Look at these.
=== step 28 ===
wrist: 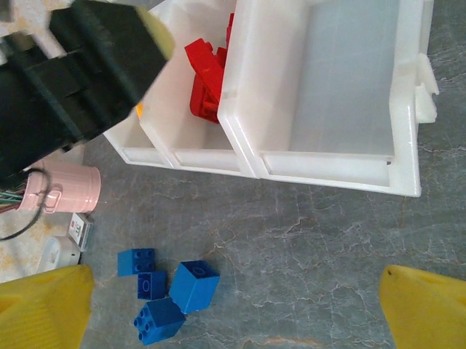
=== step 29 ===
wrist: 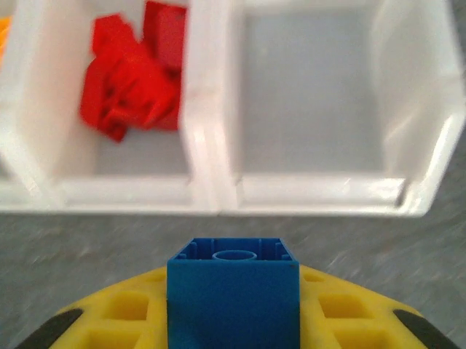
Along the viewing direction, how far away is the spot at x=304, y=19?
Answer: 9.2 inches
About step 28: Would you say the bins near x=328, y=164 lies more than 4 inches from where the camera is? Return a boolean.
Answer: true
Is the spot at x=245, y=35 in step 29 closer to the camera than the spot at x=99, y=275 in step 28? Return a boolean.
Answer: true
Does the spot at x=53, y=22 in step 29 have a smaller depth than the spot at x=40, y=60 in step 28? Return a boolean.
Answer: false
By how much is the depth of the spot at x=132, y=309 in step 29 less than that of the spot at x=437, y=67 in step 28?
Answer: 4.8 inches
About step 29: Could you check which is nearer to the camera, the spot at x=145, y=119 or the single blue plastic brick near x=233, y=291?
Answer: the single blue plastic brick near x=233, y=291
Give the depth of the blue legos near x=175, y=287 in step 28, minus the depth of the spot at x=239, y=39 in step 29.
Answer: 2.9 inches
